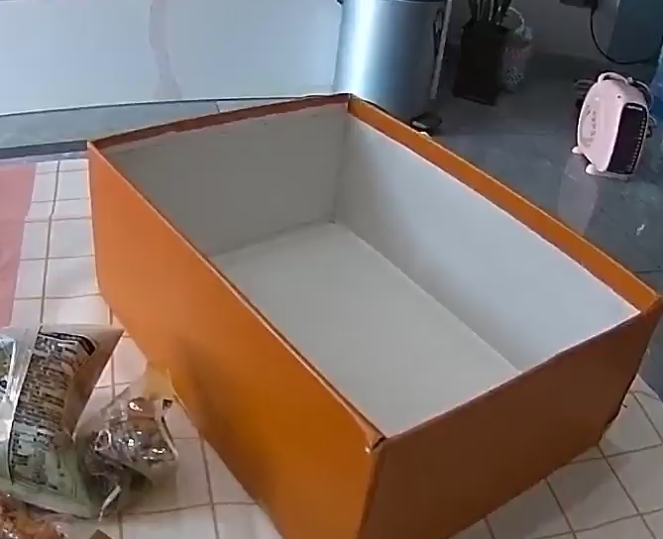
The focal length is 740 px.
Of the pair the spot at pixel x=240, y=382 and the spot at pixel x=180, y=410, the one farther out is the spot at pixel x=180, y=410.
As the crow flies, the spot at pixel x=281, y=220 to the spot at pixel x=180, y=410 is 20.7 cm.
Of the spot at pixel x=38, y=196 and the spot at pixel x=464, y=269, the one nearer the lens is the spot at pixel x=464, y=269.
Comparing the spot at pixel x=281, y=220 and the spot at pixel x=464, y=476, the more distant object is the spot at pixel x=281, y=220.
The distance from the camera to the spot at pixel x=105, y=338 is 39.4 cm.
